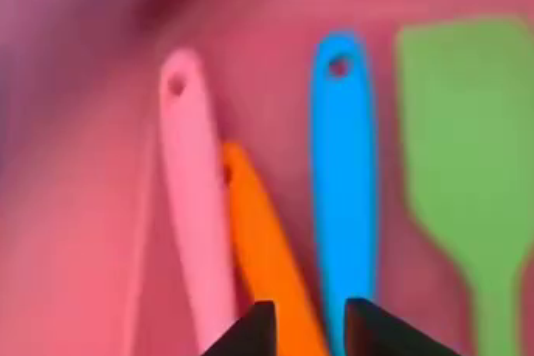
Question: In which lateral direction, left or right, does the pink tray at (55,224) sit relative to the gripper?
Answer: left

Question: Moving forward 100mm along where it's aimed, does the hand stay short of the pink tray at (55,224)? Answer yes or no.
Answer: no

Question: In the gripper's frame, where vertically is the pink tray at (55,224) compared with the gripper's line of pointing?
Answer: up: 3mm

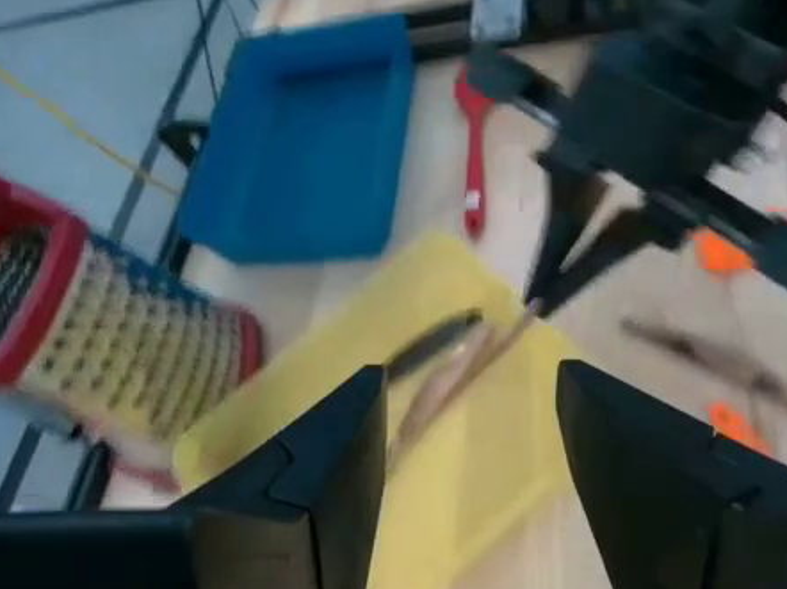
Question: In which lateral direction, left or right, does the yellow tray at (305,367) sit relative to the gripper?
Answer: left

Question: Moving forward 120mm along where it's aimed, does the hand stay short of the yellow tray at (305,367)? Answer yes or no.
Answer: yes

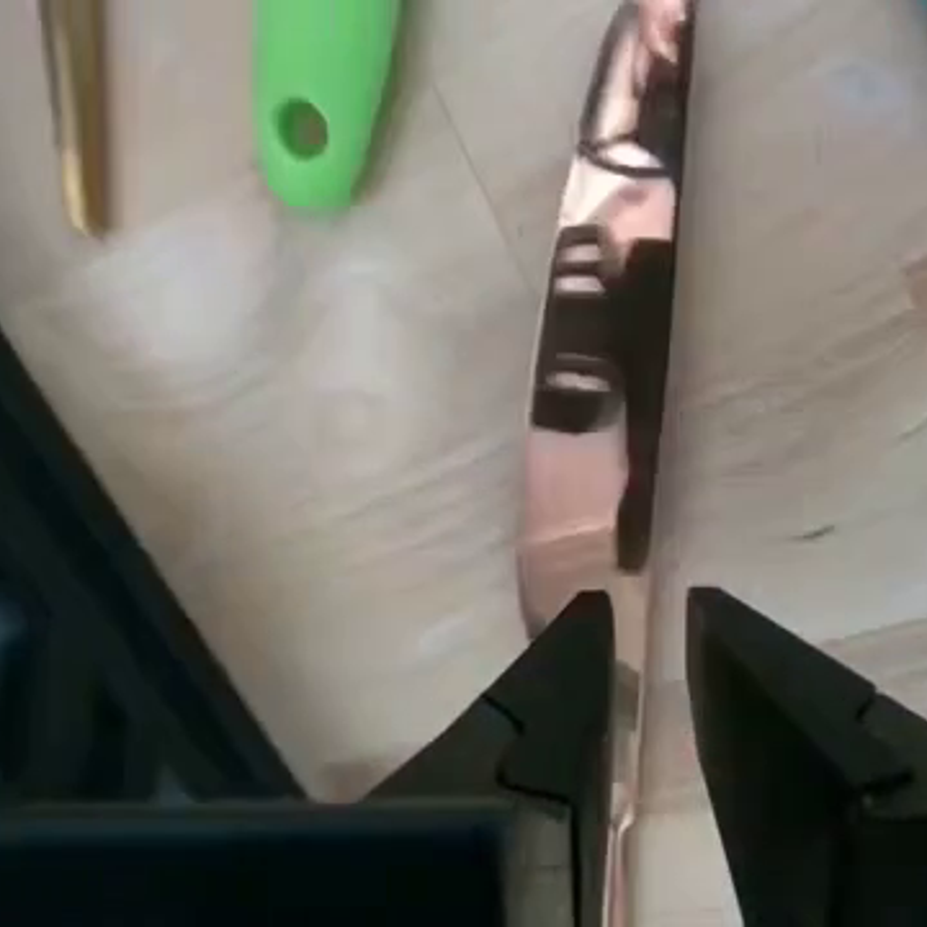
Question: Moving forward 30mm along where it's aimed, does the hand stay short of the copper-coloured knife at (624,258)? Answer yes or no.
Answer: no

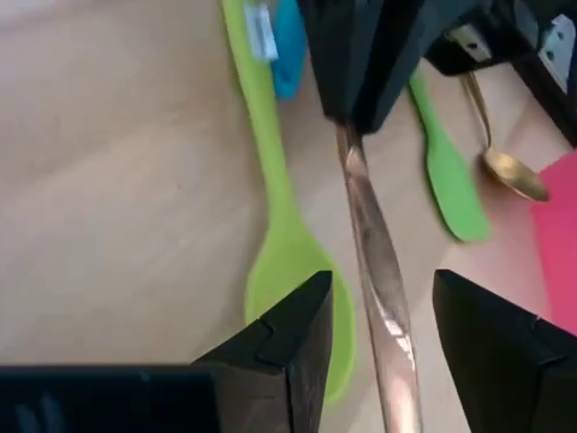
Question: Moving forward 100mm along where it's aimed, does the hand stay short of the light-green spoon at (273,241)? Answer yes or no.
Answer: no

